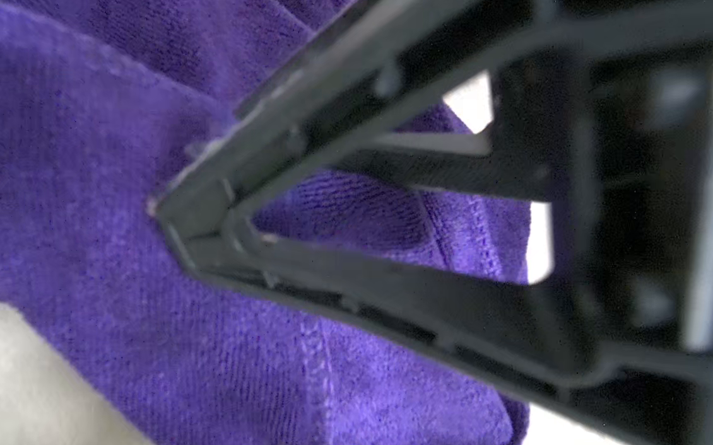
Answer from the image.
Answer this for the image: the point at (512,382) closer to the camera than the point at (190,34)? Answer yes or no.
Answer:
yes
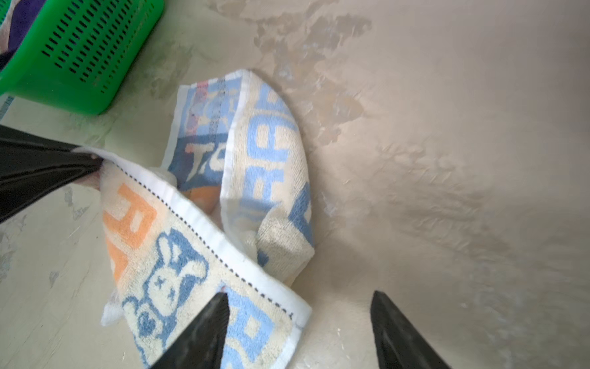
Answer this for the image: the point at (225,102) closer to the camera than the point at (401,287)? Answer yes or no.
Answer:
no
